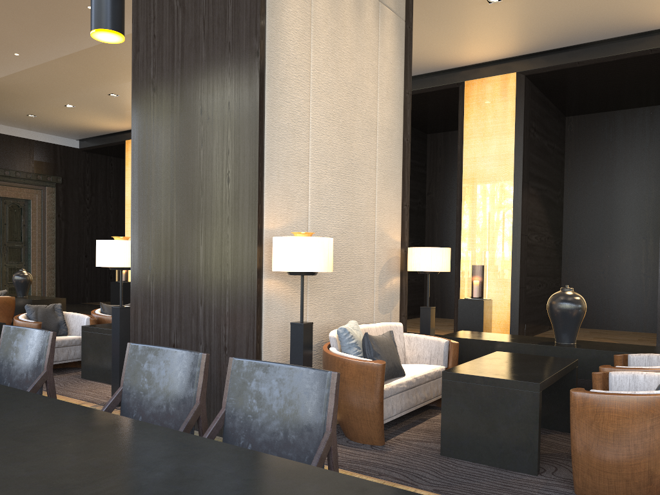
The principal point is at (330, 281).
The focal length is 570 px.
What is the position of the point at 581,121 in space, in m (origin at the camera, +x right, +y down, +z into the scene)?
(4.85, -3.09, 11.03)

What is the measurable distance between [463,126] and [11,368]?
8.07 metres

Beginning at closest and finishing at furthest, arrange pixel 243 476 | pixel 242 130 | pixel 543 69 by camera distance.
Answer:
pixel 243 476 < pixel 242 130 < pixel 543 69

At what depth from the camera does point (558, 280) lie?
11068mm

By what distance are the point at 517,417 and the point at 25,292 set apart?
9.07 m

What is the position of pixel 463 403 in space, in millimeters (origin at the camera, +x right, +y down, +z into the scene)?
(792, 725, 3395)

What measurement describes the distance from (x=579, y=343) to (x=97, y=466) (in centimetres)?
442

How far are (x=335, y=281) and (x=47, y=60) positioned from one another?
22.8 ft

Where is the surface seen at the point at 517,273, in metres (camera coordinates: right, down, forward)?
(2.93, -0.12, 8.90)

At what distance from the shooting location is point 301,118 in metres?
3.96

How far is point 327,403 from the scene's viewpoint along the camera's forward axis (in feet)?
5.79

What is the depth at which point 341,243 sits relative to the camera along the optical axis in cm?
443

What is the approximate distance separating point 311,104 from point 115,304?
10922mm

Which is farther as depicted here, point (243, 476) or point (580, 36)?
point (580, 36)

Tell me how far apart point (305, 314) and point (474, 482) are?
162 centimetres

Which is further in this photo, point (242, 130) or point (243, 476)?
point (242, 130)

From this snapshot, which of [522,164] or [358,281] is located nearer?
[358,281]

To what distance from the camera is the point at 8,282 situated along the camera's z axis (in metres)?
14.1

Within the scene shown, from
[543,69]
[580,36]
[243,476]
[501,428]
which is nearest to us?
[243,476]

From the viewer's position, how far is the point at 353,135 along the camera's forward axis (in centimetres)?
452

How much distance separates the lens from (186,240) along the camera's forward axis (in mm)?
3946

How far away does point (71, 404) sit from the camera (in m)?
1.81

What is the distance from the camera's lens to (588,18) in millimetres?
7377
